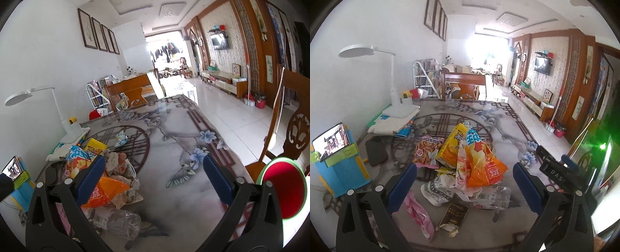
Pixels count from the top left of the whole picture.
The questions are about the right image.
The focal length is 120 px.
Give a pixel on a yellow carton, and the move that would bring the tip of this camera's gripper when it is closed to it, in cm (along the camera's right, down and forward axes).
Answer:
(451, 147), offset (-3.6, 1.1, 19.1)

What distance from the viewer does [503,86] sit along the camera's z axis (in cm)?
462.2

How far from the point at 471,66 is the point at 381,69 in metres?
3.509

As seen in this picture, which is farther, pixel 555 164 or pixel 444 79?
pixel 444 79

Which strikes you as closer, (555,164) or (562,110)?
(555,164)

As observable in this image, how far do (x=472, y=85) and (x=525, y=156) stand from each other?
65.3 cm

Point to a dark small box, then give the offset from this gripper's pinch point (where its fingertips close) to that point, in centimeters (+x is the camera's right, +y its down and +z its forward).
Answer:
(454,215), offset (-2.5, 16.4, 9.8)

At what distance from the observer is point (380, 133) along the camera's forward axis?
42.0cm

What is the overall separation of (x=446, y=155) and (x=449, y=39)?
12.087 ft

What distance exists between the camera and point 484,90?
895mm

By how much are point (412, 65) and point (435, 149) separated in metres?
1.116

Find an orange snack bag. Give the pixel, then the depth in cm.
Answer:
[490,168], 24.3 cm

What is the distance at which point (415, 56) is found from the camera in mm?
1035

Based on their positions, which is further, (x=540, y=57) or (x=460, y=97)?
(x=540, y=57)

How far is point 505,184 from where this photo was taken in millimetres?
323

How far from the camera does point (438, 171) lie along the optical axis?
1.021ft

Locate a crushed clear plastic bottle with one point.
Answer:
(494, 197)

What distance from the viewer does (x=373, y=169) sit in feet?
1.014

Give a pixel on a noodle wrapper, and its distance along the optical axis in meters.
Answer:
(428, 151), 0.347 meters

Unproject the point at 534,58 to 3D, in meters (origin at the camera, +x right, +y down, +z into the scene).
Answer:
(2.174, -2.262, 2.727)

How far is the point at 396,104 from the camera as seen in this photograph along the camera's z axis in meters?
0.602

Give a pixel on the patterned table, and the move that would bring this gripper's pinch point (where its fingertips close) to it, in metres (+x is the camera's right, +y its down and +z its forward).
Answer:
(503, 120), offset (0.220, -0.093, 0.520)

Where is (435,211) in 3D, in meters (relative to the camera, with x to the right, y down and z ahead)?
(-0.074, 0.202, 0.244)
